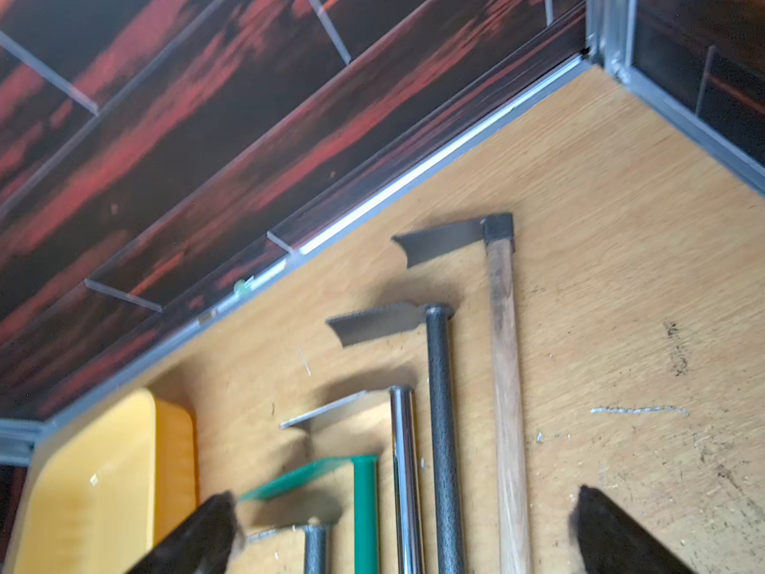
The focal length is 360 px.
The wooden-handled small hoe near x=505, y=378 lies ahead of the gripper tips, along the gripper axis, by 19.6 centimetres.
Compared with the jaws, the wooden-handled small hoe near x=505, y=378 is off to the right.
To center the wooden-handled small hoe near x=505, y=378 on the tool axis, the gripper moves 9.5 centimetres to the right and 10.6 centimetres down.
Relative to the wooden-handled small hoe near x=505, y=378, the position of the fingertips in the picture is lower.
